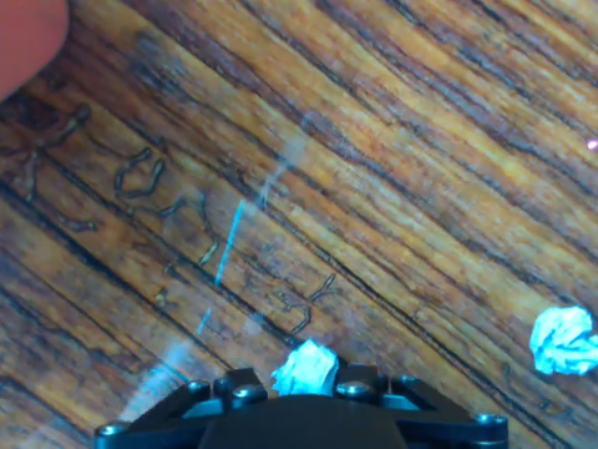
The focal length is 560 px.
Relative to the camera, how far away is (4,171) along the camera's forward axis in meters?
0.263

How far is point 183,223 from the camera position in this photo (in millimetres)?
264

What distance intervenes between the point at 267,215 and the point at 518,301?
0.126 meters

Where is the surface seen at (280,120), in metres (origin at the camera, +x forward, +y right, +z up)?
(0.255, -0.008, 0.047)

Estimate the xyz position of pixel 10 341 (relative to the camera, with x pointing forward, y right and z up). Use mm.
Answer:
(275, -138, -56)

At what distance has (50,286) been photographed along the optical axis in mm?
271

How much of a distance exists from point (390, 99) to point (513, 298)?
11.0 centimetres

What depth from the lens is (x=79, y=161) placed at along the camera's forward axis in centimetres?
26.1

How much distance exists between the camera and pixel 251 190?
0.855 feet

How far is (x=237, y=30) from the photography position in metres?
0.250

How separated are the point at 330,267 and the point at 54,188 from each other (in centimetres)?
13.3

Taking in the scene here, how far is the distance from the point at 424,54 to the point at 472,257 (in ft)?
0.314

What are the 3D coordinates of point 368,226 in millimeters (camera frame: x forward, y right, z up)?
(262, 32, -1)

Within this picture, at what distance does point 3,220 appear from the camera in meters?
0.266

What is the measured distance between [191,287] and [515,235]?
154 millimetres

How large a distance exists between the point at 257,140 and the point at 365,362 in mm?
118

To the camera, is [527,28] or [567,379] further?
[567,379]

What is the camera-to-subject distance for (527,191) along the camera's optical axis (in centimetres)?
25.7

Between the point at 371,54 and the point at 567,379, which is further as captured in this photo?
the point at 567,379

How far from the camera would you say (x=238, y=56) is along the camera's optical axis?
9.89 inches
